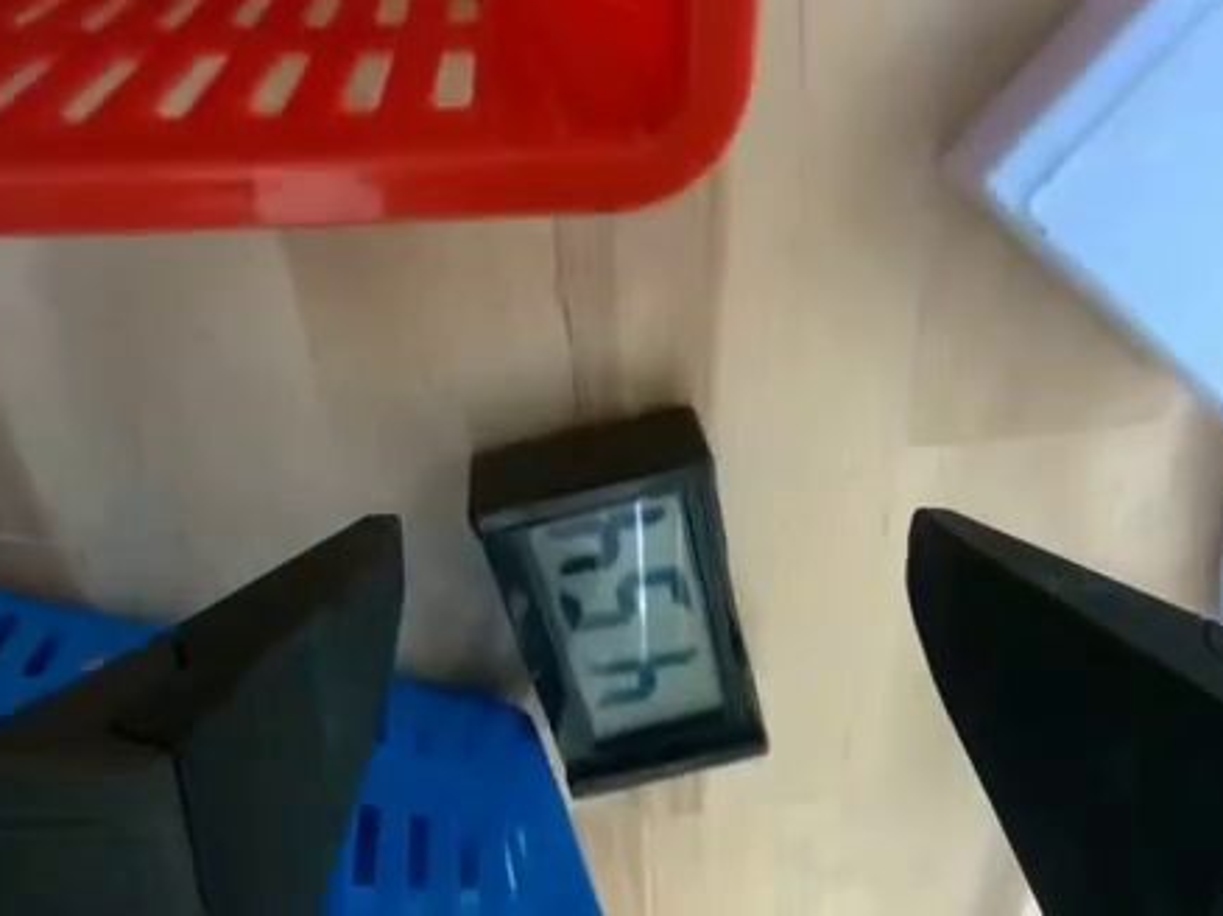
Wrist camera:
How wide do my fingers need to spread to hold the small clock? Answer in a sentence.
The real-world width of the small clock is close to 33 millimeters.
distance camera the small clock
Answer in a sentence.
The small clock has a depth from the camera of 131 millimeters.
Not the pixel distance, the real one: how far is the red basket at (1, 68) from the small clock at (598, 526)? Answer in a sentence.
The red basket at (1, 68) and the small clock at (598, 526) sit about 88 millimeters from each other.
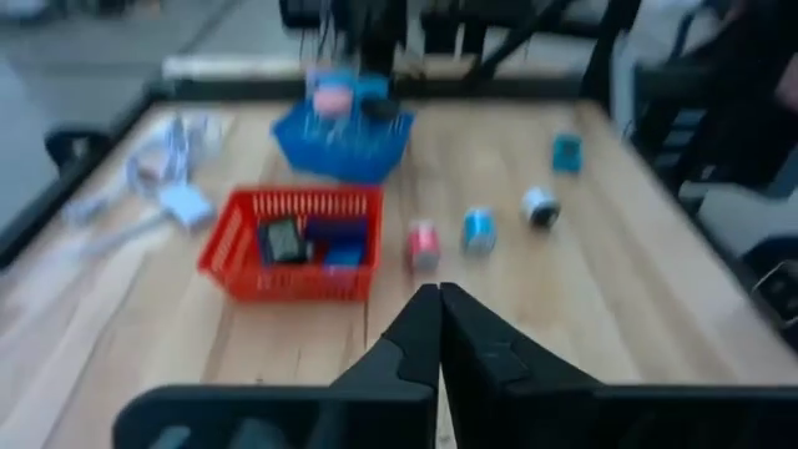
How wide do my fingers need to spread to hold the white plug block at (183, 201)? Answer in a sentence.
The real-world width of the white plug block at (183, 201) is close to 41 millimeters.
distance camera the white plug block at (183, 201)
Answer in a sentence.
The white plug block at (183, 201) has a depth from the camera of 453 millimeters.
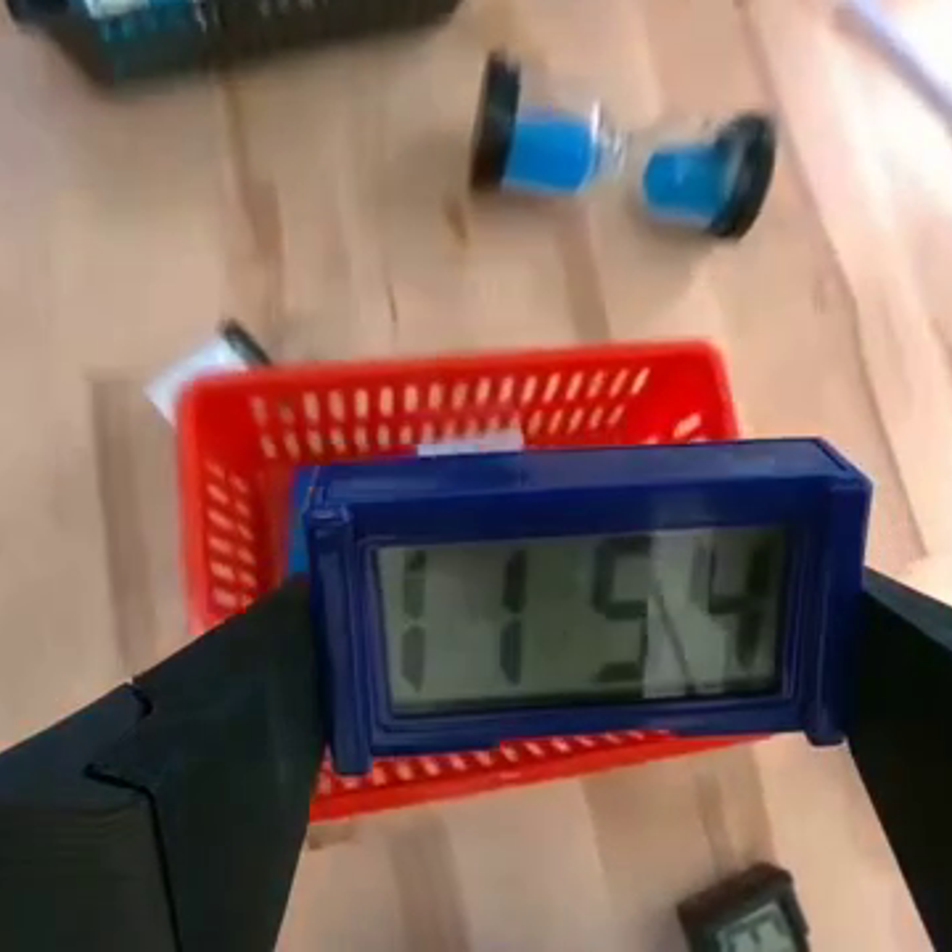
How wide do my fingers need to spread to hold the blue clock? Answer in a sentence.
The real-world width of the blue clock is close to 32 millimeters.
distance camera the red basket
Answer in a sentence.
The red basket has a depth from the camera of 266 millimeters.
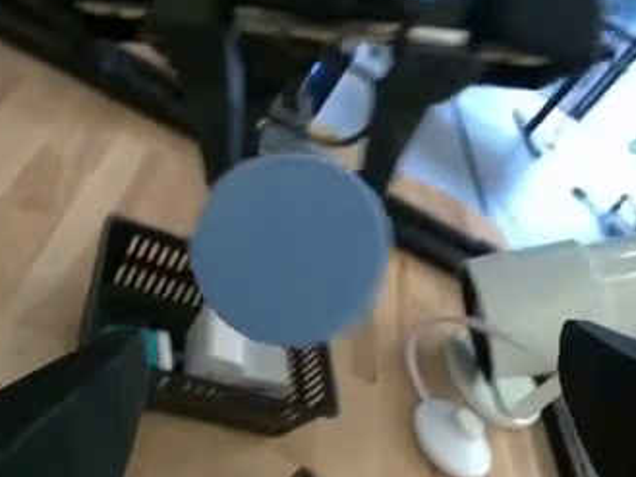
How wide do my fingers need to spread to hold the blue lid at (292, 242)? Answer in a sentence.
The real-world width of the blue lid at (292, 242) is close to 42 millimeters.
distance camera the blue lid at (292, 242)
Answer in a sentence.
The blue lid at (292, 242) has a depth from the camera of 137 millimeters.
